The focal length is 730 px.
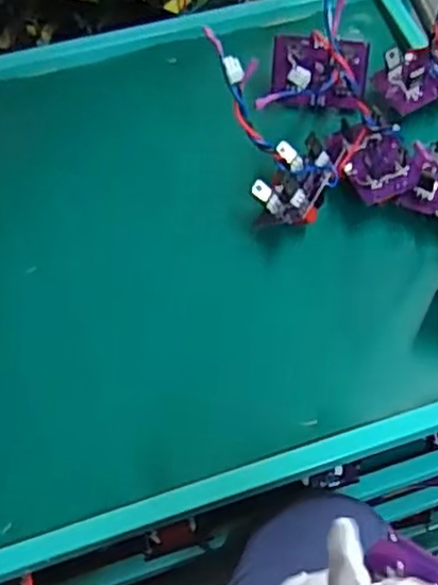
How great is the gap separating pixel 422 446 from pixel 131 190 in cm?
39.1

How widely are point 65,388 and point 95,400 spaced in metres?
0.029

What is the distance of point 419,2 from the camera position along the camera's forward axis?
88.8 centimetres

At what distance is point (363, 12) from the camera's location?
0.902 m

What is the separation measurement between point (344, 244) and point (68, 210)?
0.274 metres

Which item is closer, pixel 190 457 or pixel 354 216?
pixel 190 457

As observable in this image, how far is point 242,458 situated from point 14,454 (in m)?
0.196

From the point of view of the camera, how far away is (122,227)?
743 millimetres

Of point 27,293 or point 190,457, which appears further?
point 27,293

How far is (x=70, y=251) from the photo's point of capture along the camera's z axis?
2.409ft

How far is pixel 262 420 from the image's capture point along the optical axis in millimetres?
624

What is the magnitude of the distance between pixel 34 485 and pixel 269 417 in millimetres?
205

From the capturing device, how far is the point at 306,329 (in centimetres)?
66.2

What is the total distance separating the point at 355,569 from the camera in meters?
0.304

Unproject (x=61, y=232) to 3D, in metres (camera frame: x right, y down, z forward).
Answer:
(-0.150, -0.054, 0.747)

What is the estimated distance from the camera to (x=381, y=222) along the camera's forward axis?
714 millimetres

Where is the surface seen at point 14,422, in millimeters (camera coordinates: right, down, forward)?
(-179, 116, 656)

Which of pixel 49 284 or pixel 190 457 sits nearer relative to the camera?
pixel 190 457

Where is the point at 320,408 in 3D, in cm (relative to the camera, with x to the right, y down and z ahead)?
(8.6, 9.8, 60.9)

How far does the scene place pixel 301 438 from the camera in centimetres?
60.0

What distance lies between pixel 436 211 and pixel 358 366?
0.177 metres
